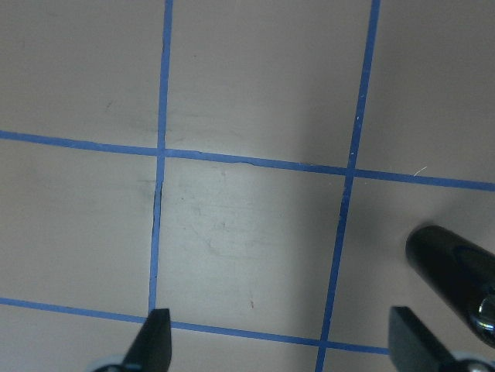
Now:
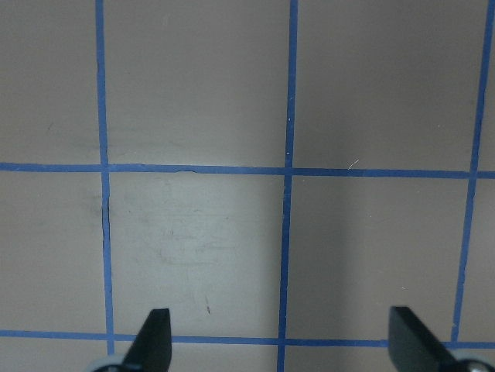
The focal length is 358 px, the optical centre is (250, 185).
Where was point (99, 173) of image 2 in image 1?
[155, 157]
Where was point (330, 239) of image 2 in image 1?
[386, 245]
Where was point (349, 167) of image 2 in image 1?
[415, 174]
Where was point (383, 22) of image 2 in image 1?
[471, 21]
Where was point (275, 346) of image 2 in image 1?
[316, 348]
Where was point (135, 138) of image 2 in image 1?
[195, 124]
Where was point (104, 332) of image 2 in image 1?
[146, 316]
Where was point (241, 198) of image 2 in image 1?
[298, 195]
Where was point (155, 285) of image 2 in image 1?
[201, 275]
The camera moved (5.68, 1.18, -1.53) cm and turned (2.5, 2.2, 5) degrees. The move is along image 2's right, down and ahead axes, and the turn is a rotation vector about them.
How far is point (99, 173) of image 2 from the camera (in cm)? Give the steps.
In image 1: (155, 157)
Lens distortion: small
With the camera's turn undone = (155, 157) rotated by (-2.5, -2.2, -5) degrees = (139, 181)
Parallax in x = 139 − 99 = 40 px
Pixels from centre = 139 − 250 = -111 px
Depth = (focal length × move right − pixels from centre × move ahead) ÷ parallax = (358 × 5.68 − (-111) × (-1.53)) ÷ 40 = (2033.44 − 169.83) ÷ 40 = 1863.61 ÷ 40 = 46.6 cm
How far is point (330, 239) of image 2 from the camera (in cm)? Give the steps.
In image 1: (386, 245)
Lens distortion: small
With the camera's turn undone = (386, 245) rotated by (-2.5, -2.2, -5) degrees = (377, 249)
Parallax in x = 377 − 330 = 47 px
Pixels from centre = 377 − 250 = 127 px
Depth = (focal length × move right − pixels from centre × move ahead) ÷ parallax = (358 × 5.68 − 127 × (-1.53)) ÷ 47 = (2033.44 − (-194.31)) ÷ 47 = 2227.75 ÷ 47 = 47.4 cm
